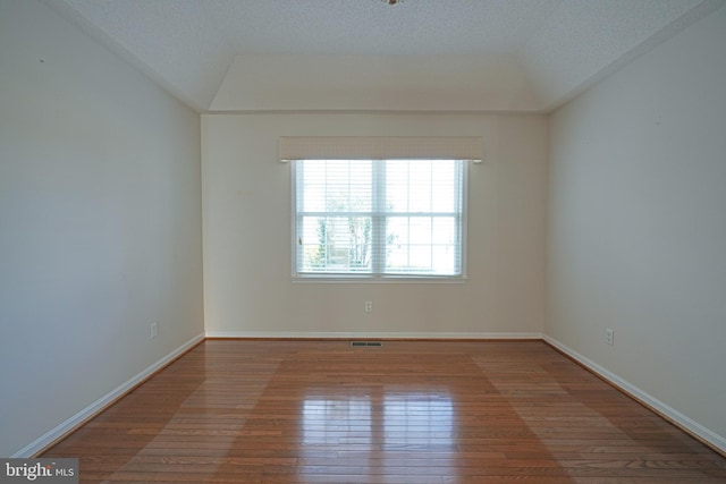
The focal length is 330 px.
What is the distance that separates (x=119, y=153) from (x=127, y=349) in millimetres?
1448

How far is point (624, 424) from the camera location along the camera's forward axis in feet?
6.72

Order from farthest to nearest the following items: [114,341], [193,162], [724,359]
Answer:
[193,162], [114,341], [724,359]

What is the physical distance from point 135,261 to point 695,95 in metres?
3.91

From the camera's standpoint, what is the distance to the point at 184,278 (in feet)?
10.5

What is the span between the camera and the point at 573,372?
2795mm

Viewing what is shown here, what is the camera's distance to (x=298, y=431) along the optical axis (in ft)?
6.46

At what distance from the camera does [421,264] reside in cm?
362

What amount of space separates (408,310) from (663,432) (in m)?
2.12

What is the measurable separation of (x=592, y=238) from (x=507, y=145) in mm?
1283

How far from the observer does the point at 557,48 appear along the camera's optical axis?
8.71 feet

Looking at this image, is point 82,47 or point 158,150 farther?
point 158,150

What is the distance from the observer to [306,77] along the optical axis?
320 cm

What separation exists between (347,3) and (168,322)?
10.0 feet

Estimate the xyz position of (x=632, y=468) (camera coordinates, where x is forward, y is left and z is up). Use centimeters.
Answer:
(167, -138, -116)

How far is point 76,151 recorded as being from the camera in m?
2.00

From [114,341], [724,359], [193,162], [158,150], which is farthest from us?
[193,162]

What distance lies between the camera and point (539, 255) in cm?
355

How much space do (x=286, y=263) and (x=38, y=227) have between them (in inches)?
80.7

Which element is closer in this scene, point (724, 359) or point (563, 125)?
point (724, 359)

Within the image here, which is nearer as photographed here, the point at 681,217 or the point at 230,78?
the point at 681,217

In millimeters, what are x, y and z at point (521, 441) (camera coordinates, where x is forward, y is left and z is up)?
(1868, -904, -1141)

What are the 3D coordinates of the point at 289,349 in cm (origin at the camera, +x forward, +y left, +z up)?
(330, 74, -109)
